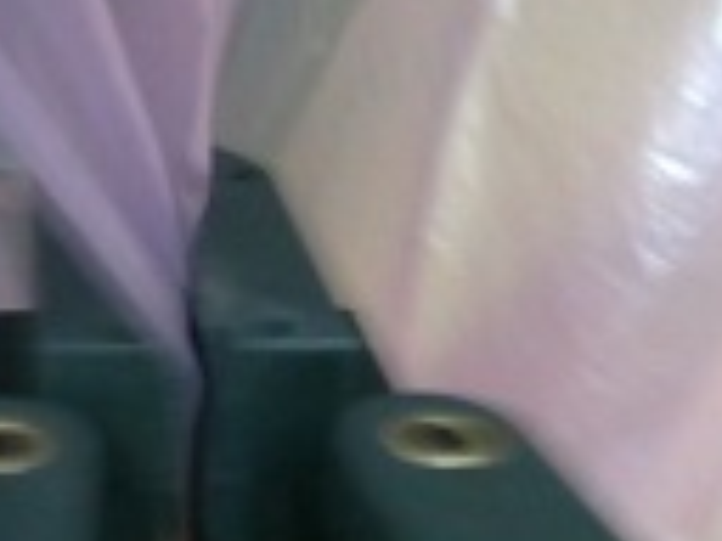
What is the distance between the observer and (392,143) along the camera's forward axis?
0.179 metres

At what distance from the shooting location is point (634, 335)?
0.183m

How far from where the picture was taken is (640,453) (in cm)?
17.8

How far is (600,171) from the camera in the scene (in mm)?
189

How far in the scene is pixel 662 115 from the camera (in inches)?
7.60

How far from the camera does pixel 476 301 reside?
0.181 meters

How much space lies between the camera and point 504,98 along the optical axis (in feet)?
0.613

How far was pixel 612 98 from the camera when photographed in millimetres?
192

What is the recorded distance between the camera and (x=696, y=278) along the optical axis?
187mm
